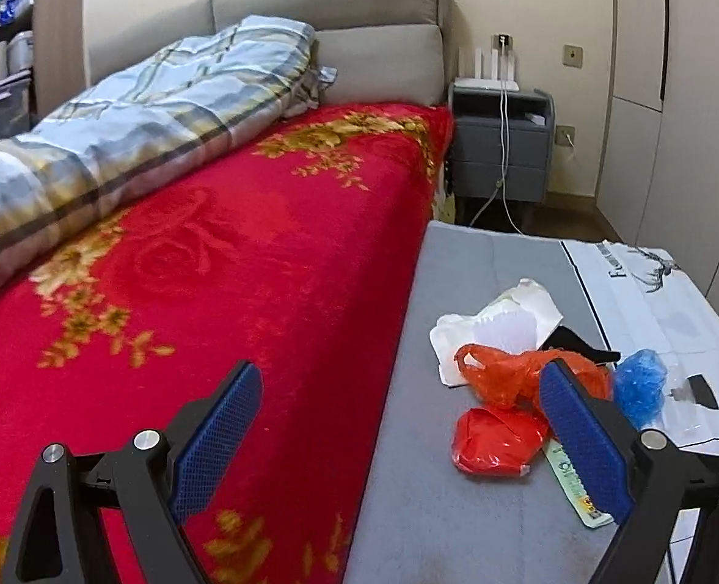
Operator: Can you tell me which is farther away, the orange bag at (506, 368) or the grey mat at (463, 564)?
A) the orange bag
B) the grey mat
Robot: A
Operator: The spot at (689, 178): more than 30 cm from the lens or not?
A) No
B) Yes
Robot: B
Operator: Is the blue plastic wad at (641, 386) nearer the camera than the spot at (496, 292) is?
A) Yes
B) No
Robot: A
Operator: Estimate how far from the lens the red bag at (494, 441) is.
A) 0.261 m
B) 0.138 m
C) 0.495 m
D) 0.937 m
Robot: A
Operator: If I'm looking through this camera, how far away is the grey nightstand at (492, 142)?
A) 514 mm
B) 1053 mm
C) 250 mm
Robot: B
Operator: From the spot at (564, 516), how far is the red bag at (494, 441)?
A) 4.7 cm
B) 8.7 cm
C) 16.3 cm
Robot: B
